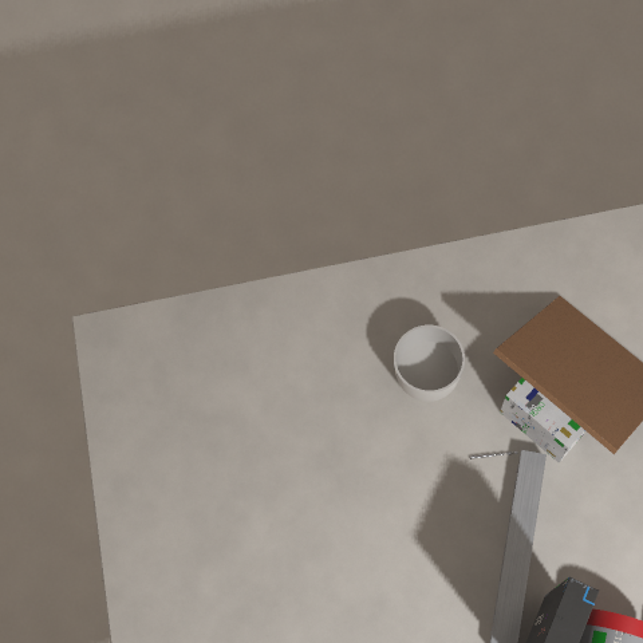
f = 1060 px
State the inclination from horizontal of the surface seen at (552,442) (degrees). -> 89
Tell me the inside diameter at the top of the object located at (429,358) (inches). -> 2.7
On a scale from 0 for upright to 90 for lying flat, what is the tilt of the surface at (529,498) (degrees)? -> 90
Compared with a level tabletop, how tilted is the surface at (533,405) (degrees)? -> 0
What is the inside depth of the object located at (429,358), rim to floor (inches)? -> 1.5
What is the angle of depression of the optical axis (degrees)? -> 70
